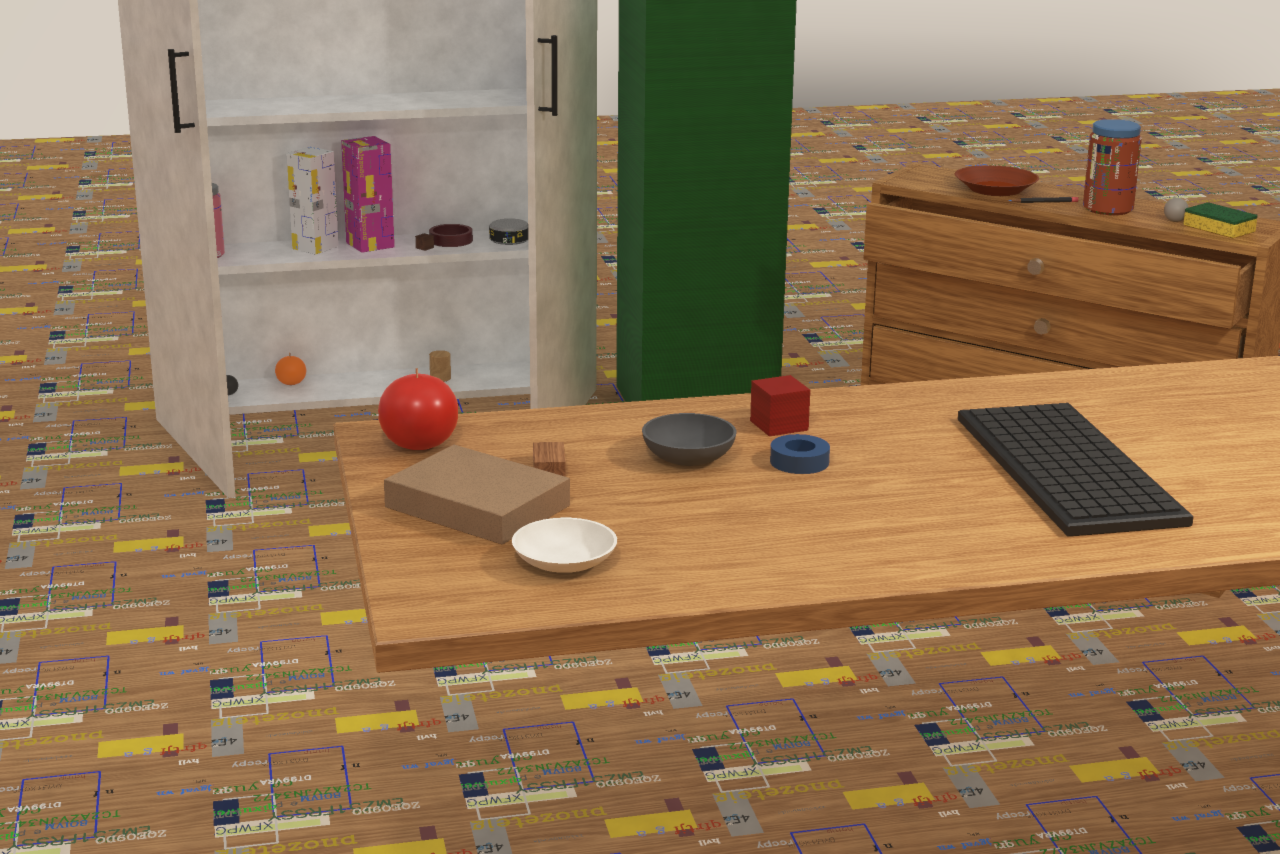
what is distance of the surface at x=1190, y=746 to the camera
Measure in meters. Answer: 2.82
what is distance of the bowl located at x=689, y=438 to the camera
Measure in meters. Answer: 2.04
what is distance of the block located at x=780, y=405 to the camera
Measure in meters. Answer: 2.06
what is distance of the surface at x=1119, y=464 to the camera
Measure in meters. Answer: 1.96
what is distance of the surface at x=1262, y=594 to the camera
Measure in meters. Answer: 3.28
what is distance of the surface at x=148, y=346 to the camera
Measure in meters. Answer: 4.36
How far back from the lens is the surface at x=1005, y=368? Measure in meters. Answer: 3.33
